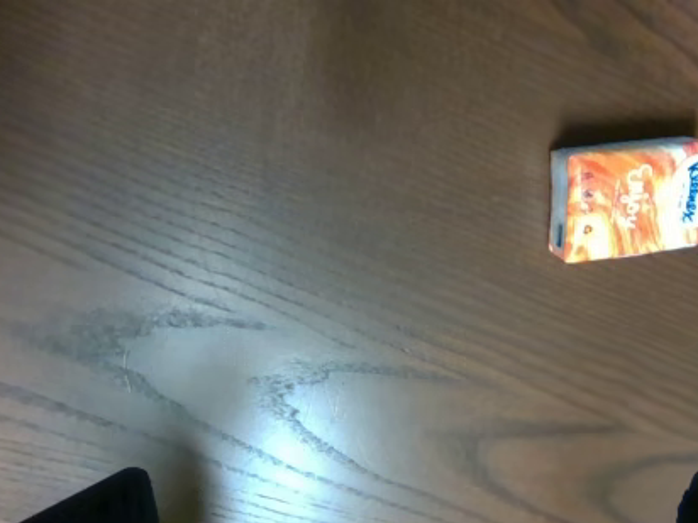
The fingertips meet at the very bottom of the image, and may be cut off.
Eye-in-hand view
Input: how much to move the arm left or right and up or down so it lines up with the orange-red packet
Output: Right: 10.0 cm, up: 0.9 cm.
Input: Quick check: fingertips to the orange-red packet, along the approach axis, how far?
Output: ~18.5 cm.
